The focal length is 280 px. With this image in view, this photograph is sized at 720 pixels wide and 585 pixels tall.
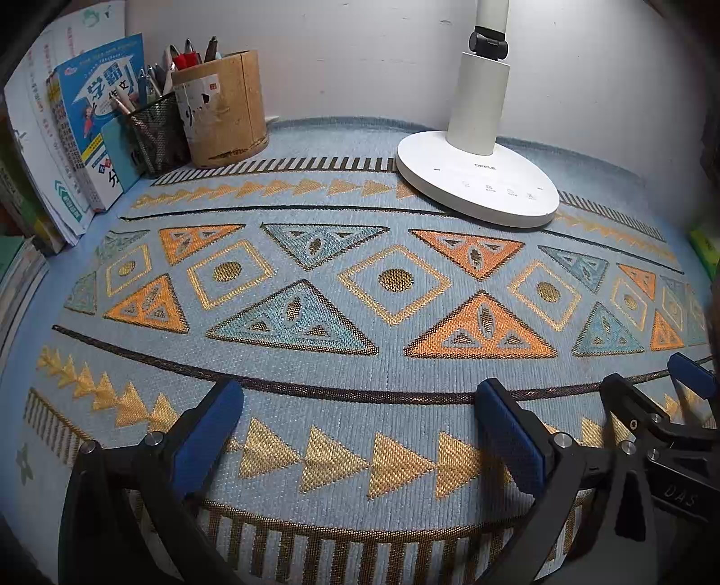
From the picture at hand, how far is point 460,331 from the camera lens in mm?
130

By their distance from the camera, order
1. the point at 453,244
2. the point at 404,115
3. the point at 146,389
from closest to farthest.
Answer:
the point at 146,389 < the point at 453,244 < the point at 404,115

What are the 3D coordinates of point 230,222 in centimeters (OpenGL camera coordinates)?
(-9.3, 5.8, -18.3)

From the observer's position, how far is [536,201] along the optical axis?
178mm

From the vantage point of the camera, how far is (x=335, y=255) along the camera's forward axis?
0.160 meters

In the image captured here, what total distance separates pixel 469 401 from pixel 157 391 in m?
0.150

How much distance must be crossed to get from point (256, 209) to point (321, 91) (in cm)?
18.5

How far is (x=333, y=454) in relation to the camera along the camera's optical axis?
97 millimetres

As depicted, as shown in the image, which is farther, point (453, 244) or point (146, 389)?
point (453, 244)

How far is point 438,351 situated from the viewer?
0.124 m

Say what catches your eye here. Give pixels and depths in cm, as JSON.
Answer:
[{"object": "wooden holder", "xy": [225, 108], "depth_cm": 19.4}]

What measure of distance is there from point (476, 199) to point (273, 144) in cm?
22.6

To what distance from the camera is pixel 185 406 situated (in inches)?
4.13

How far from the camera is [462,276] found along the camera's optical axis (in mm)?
151

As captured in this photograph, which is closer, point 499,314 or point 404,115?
point 499,314

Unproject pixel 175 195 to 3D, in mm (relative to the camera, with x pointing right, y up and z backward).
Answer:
(-179, 104, -216)

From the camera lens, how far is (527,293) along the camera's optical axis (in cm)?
14.5

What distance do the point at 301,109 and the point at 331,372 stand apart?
1.006ft
